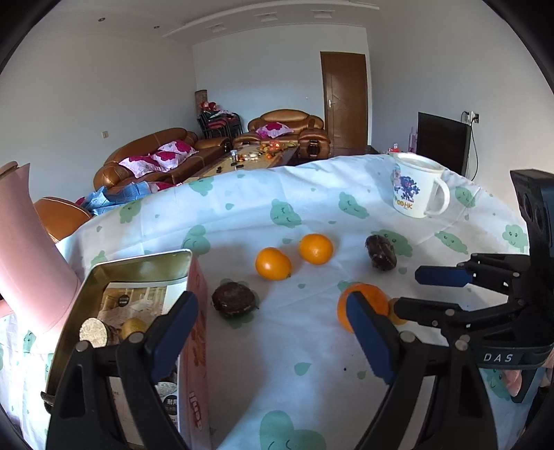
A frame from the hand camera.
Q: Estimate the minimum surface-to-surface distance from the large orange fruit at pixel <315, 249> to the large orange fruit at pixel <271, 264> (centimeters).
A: 2.0
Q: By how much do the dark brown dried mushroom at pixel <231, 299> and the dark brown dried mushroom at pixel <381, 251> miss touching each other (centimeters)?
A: 13.3
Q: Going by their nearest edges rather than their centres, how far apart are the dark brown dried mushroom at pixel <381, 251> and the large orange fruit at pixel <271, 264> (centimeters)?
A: 8.9
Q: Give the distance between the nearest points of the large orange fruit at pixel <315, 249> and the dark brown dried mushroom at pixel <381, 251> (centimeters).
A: 4.0
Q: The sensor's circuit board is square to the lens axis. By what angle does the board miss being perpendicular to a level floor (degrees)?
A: 33
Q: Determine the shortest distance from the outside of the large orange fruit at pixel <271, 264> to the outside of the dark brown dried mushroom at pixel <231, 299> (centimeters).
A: 2.7
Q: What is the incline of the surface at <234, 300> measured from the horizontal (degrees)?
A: 21
